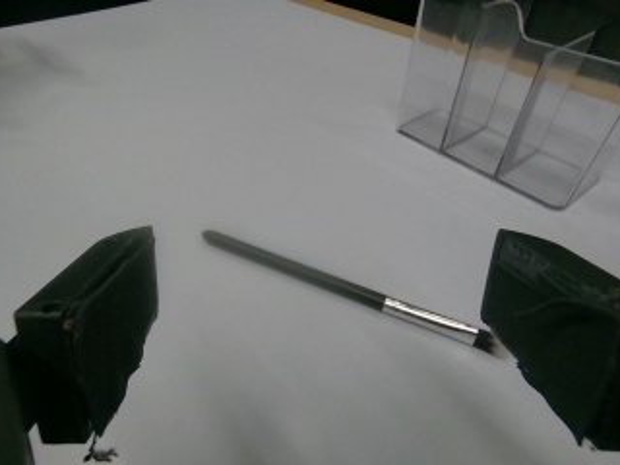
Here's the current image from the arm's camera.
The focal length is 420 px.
The distance from the camera to point 330,68 is 41.0 centimeters.
Relative to the camera, point 374,175 sits at a depth of 28.1 centimeters.
Judging by eye, point 458,181 is 28.0 centimeters from the camera.
Point 374,175 and point 330,68 are 17.8 centimeters apart.
